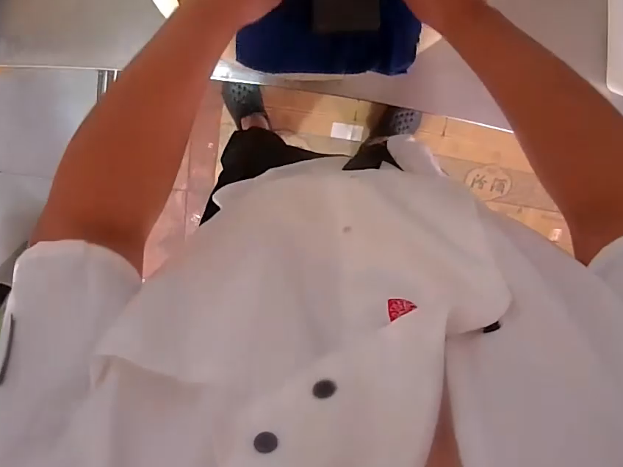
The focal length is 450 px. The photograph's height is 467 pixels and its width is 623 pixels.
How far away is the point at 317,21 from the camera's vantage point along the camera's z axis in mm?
457

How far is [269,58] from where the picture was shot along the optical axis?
0.49 metres

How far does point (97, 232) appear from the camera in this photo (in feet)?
1.02

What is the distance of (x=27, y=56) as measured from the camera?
1.792 ft

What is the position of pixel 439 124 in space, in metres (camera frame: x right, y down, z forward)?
(0.446, -0.379, 1.502)

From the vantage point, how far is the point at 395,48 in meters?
0.51

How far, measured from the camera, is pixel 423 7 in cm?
41.3

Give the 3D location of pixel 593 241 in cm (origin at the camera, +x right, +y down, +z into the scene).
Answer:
(21.8, 0.7, 30.1)

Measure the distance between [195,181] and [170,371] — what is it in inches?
50.63

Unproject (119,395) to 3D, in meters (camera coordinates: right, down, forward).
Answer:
(-0.090, 0.077, 0.189)

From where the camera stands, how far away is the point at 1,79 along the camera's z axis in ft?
4.24

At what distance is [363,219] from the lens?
0.34 metres

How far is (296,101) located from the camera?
1356 millimetres
